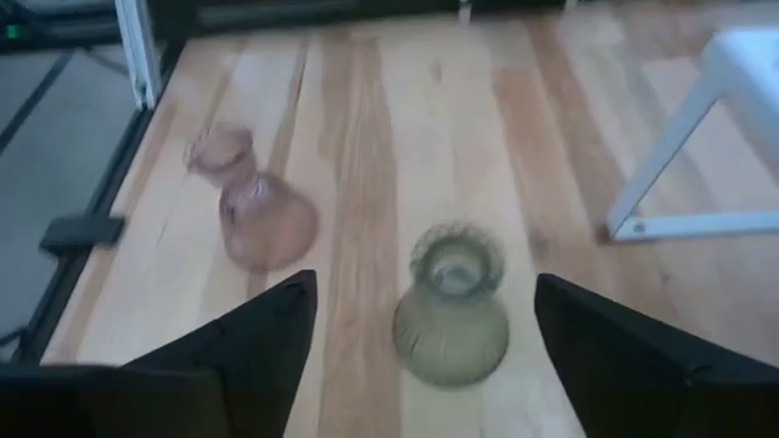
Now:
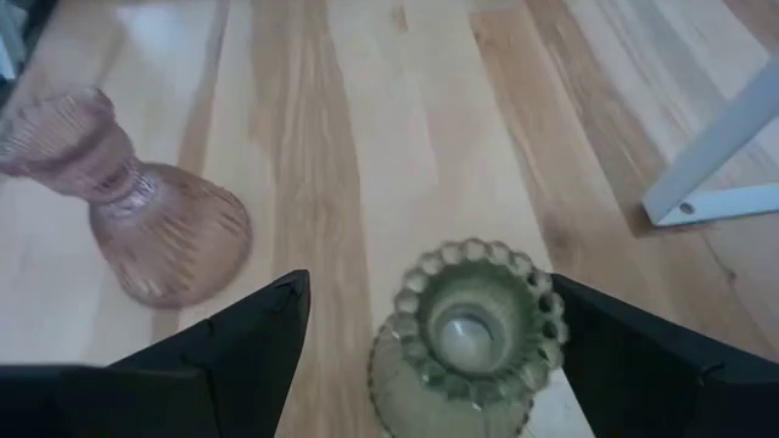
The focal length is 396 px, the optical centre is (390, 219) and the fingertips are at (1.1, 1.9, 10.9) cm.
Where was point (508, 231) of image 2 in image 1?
[502, 235]
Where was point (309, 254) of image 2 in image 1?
[358, 242]
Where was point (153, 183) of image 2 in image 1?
[262, 185]
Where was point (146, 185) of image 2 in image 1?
[258, 187]
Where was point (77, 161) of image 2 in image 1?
[228, 168]
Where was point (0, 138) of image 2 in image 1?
[189, 151]
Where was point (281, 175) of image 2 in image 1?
[341, 185]
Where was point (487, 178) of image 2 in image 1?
[491, 196]
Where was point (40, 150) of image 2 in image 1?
[209, 158]
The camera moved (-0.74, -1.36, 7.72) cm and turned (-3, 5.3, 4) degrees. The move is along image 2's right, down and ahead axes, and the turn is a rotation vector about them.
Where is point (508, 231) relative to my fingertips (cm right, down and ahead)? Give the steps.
In image 1: (502, 235)
Lens distortion: small
With the camera's turn undone = (502, 235) rotated by (3, -5.3, -4) degrees = (463, 208)
Disparity in x = 463 - 508 = -45 px
Pixels from centre = 463 - 390 = 73 px
Depth = (focal length * move right - pixels from centre * move ahead) / disparity = (396 * (-0.74) - 73 * 7.72) / (-45) = (-293.04 - 563.56) / (-45) = -856.6 / (-45) = 19.0 cm
Right of the camera = (x - centre x) * depth / focal length = (508 - 390) * 19.0 / 396 = 5.7 cm
Down from the camera = (y - centre y) * depth / focal length = (231 - 219) * 19.0 / 396 = 0.6 cm
Offset = (right, down, depth) - fingertips = (5.7, 0.6, 19.0) - (1.1, 1.9, 10.9) = (4.6, -1.3, 8.1) cm
If I closed now, would that point be between the fingertips? no
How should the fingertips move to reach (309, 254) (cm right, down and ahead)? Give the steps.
In image 1: (358, 242)
Lens distortion: small
With the camera's turn undone = (358, 242) rotated by (3, -5.3, -4) degrees = (322, 225)
Disparity in y = 225 - 254 = -29 px
Pixels from centre = 225 - 219 = 6 px
Depth = (focal length * move down - pixels from centre * move ahead) / disparity = (396 * (-1.36) - 6 * 7.72) / (-29) = (-538.56 - 46.32) / (-29) = -584.88 / (-29) = 20.2 cm
Right of the camera = (x - centre x) * depth / focal length = (309 - 390) * 20.2 / 396 = -4.1 cm
Down from the camera = (y - centre y) * depth / focal length = (254 - 219) * 20.2 / 396 = 1.8 cm
Offset = (right, down, depth) - fingertips = (-4.1, 1.8, 20.2) - (1.1, 1.9, 10.9) = (-5.2, -0.1, 9.3) cm
If I closed now, would that point be between the fingertips? no
